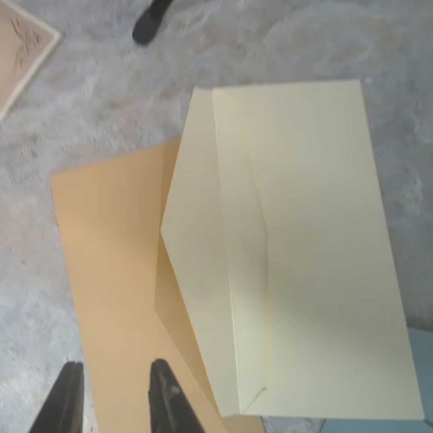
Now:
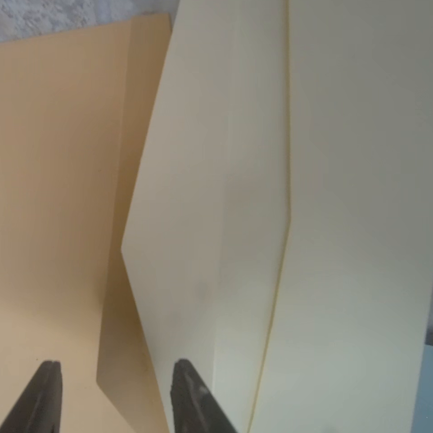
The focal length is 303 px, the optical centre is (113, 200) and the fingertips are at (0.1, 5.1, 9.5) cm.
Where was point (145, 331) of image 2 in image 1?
[184, 296]
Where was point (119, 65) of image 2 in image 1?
[160, 162]
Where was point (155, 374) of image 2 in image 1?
[190, 321]
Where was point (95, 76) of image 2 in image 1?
[149, 168]
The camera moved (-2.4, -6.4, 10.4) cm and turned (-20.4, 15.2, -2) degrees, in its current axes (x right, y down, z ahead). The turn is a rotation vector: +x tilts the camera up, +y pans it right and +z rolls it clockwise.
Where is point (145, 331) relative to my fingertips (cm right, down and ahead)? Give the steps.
Same point in image 1: (184, 296)
Lens distortion: small
With the camera's turn undone = (184, 296) rotated by (20.4, -15.2, 2) degrees = (99, 184)
Shift in y = 184 - 331 = -147 px
Pixels from centre = 184 - 200 = -16 px
Depth = (focal length * move down - pixels from centre * move ahead) / shift = (303 * (-6.4) - (-16) * 10.4) / (-147) = (-1939.2 - (-166.4)) / (-147) = -1772.8 / (-147) = 12.1 cm
Right of the camera ~ 1.3 cm
Down from the camera ~ 4.8 cm
Offset = (right, down, depth) - fingertips = (1.3, 4.8, 12.1) - (0.1, 5.1, 9.5) = (1.2, -0.3, 2.6) cm
Between the fingers? no
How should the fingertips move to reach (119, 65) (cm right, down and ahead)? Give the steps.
Same point in image 1: (160, 162)
Lens distortion: small
With the camera's turn undone = (160, 162) rotated by (20.4, -15.2, 2) degrees = (82, 43)
Shift in x = 82 - 119 = -37 px
Pixels from centre = 82 - 113 = -31 px
Depth = (focal length * move right - pixels from centre * move ahead) / shift = (303 * (-2.4) - (-31) * 10.4) / (-37) = (-727.2 - (-322.4)) / (-37) = -404.8 / (-37) = 10.9 cm
Right of the camera ~ 0.2 cm
Down from the camera ~ -4.5 cm
Offset = (right, down, depth) - fingertips = (0.2, -4.5, 10.9) - (0.1, 5.1, 9.5) = (0.1, -9.6, 1.4) cm
Between the fingers? no
